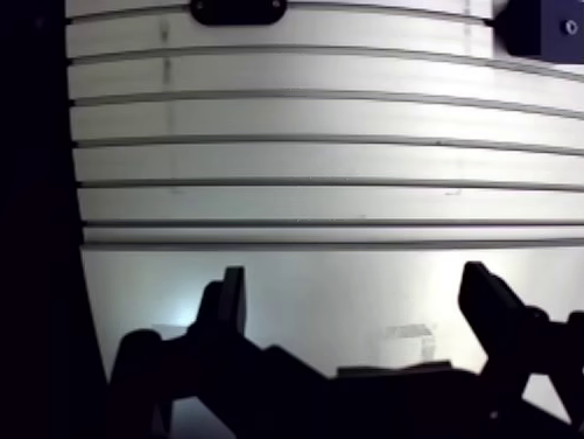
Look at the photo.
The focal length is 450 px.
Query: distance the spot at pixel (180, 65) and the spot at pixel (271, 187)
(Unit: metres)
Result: 0.173
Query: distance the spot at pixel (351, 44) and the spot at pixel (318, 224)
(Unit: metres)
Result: 0.211
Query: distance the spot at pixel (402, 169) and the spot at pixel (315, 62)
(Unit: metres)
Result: 0.159
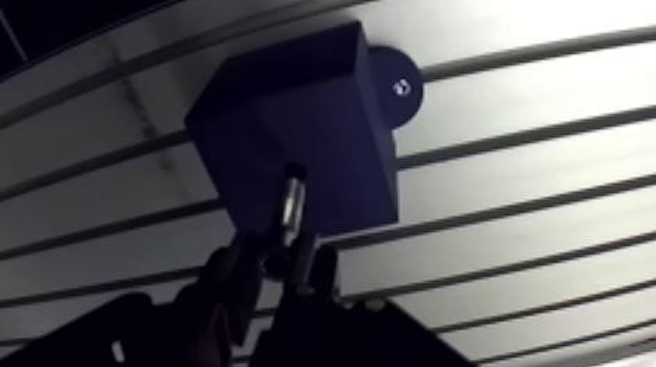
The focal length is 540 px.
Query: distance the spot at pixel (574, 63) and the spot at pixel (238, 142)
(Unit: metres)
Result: 0.179
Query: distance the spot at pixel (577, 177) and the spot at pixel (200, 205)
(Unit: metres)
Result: 0.236
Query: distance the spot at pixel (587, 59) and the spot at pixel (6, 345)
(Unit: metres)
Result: 0.556
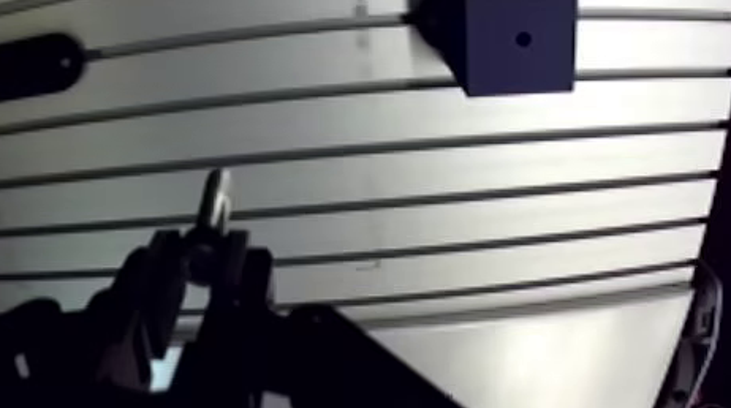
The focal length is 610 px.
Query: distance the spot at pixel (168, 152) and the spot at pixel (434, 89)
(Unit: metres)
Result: 0.212
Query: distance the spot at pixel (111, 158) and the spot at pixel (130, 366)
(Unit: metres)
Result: 0.376
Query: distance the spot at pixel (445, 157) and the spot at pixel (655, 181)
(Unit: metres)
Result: 0.205
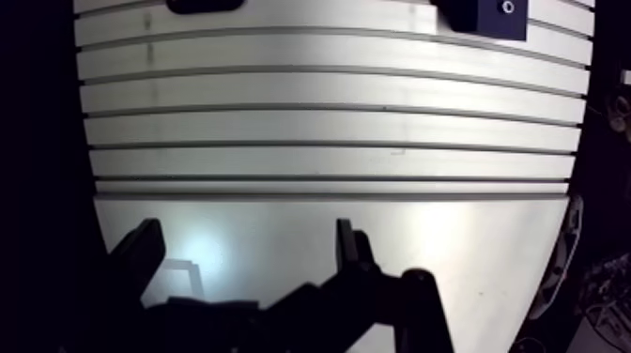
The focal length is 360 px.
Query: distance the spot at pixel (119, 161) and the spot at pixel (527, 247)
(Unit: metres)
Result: 0.690
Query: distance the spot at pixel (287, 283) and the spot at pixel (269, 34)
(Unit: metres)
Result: 0.375
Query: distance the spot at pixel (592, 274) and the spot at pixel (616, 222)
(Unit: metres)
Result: 0.380
